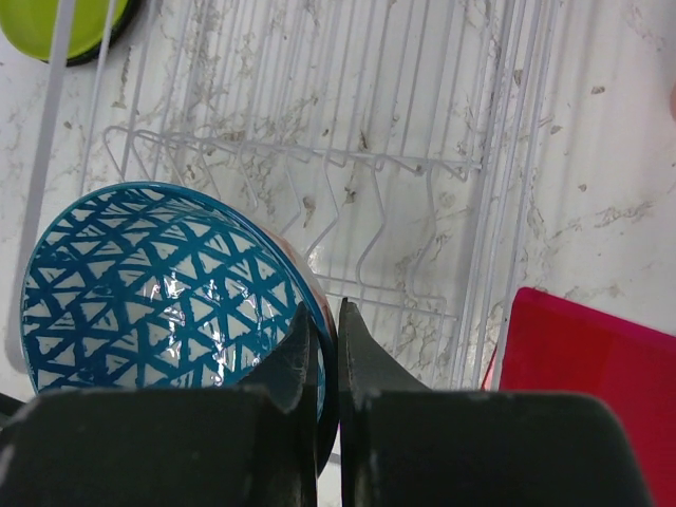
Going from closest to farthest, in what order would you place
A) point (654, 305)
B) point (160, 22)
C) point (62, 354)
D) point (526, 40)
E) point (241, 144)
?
point (62, 354), point (654, 305), point (526, 40), point (241, 144), point (160, 22)

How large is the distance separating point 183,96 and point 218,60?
4.6 centimetres

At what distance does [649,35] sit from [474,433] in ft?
1.233

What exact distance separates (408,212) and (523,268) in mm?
95

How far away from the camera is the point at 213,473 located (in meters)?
0.031

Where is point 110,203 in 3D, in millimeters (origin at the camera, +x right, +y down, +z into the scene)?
(-76, -17, 138)

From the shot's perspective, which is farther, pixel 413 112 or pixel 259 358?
pixel 413 112

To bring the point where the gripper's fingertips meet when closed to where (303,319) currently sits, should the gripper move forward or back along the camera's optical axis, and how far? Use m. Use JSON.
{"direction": "back", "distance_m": 0.026}

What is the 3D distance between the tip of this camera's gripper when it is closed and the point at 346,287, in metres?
0.187

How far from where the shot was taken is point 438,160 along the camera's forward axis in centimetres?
32.3

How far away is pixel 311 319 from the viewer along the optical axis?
0.123m

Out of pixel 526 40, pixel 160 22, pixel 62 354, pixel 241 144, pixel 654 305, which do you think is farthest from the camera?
pixel 160 22

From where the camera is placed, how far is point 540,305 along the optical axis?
0.301 meters

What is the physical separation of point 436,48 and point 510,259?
17.6cm

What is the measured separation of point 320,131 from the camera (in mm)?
346

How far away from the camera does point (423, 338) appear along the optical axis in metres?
0.320

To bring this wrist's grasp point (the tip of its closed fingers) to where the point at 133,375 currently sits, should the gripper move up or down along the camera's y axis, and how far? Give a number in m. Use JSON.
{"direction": "down", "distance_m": 0.029}

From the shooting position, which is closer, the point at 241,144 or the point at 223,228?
the point at 223,228

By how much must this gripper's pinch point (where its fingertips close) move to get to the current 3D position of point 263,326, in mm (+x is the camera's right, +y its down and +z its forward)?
(-28, 9, 22)

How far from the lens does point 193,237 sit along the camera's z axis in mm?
160

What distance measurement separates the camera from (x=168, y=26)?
1.262 feet

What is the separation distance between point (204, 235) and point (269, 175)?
0.205 m

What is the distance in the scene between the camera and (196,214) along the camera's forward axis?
0.496ft

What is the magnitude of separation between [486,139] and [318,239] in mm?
152

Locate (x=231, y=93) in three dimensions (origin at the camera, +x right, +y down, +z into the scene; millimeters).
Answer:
(-93, -144, 366)

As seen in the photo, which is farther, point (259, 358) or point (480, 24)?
point (480, 24)

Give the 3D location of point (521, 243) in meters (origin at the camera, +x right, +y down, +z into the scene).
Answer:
(0.138, -0.008, 0.306)
